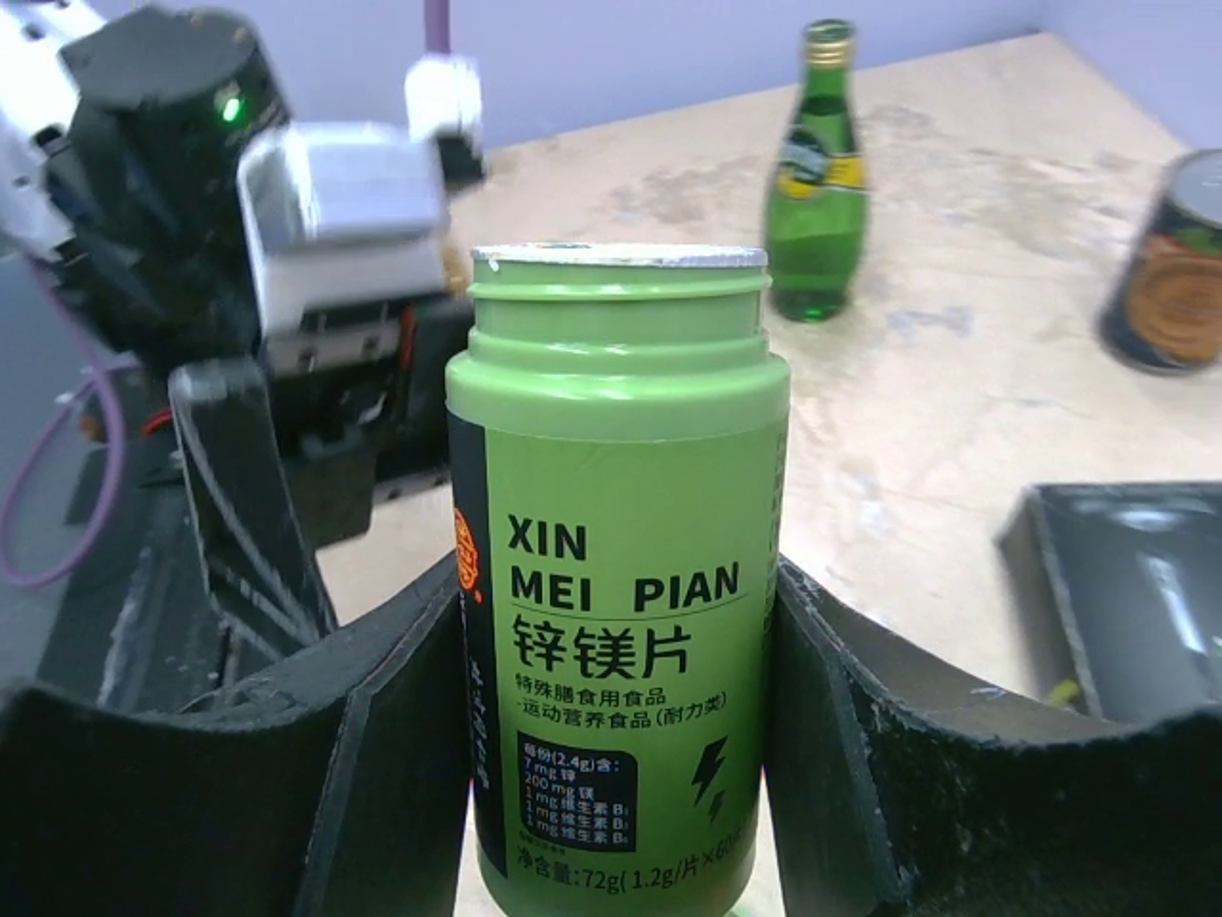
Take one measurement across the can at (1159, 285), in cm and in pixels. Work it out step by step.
True span ≈ 10.7 cm
Edge pixels: (1159, 190), (1159, 369)
Span in the image = 369 - 190 = 179 px
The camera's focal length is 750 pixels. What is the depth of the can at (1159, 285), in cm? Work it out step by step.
Depth = focal length * true span / span in the image = 750 * 10.7 / 179 = 44.8 cm
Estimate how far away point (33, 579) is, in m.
0.470
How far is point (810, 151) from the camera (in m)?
0.434
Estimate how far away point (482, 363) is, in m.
0.095
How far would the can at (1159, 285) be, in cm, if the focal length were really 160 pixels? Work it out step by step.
Depth = focal length * true span / span in the image = 160 * 10.7 / 179 = 9.6 cm
